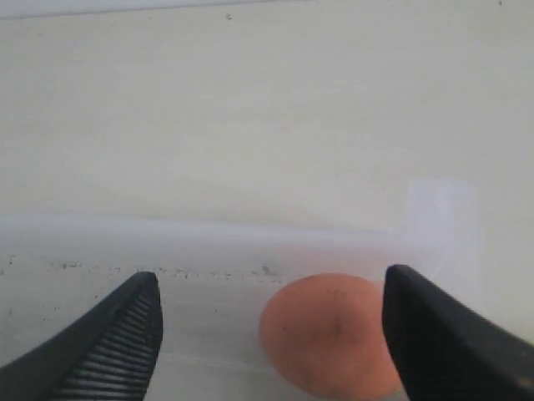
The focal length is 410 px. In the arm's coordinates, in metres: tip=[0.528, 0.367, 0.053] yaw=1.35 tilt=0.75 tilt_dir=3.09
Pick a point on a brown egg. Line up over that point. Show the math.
Brown egg: pixel (321, 334)
Spot straight below the gripper: (283, 312)
Error right in the picture ≈ 0.014 m
Error up in the picture ≈ -0.008 m
Picture right, in the arm's axes = (cos(yaw), sin(yaw)) = (cos(1.35), sin(1.35)) = (0.219, 0.976)
Picture up, in the arm's axes = (-sin(yaw), cos(yaw)) = (-0.976, 0.219)
Move = error right × picture right + error up × picture up = 0.014 × (0.219, 0.976) + (-0.008) × (-0.976, 0.219) = (0.011, 0.012) m
New position = tip + move = (0.528, 0.367) + (0.011, 0.012) = (0.539, 0.379) m
Length of the move = √(0.011² + 0.012²) = 0.016 m
Lined up to begin with (within 0.02 m)? 0.016 < 0.02, so yes
